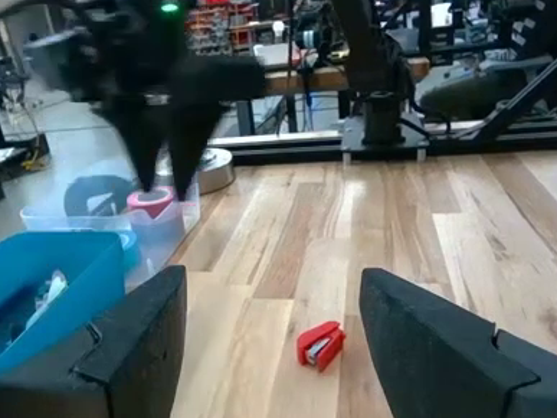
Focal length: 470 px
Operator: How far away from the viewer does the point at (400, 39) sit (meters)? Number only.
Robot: 1.917
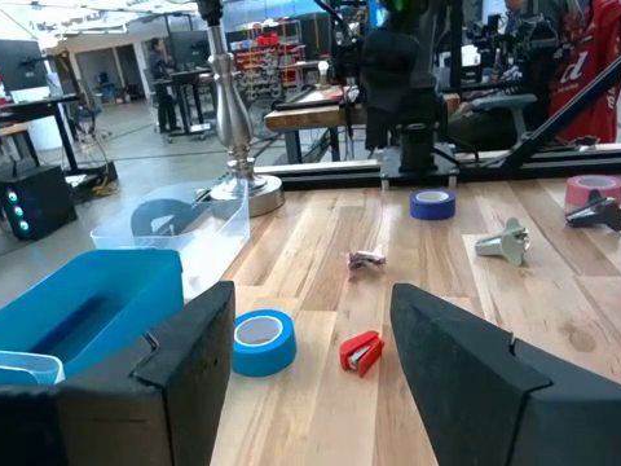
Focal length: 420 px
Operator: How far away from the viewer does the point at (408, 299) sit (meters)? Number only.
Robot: 0.097
